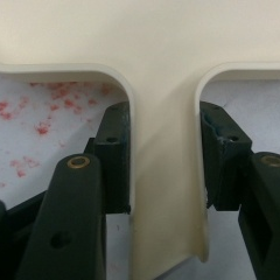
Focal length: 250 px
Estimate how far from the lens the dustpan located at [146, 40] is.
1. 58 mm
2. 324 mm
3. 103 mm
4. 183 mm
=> 3. 103 mm
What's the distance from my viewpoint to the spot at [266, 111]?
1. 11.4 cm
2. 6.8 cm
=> 1. 11.4 cm
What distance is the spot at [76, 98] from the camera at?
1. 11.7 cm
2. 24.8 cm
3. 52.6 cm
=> 1. 11.7 cm
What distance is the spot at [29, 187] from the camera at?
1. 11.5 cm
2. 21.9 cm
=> 1. 11.5 cm
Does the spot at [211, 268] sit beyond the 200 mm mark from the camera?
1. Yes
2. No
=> 2. No
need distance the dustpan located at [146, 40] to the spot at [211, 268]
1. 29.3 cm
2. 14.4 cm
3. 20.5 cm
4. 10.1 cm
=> 4. 10.1 cm
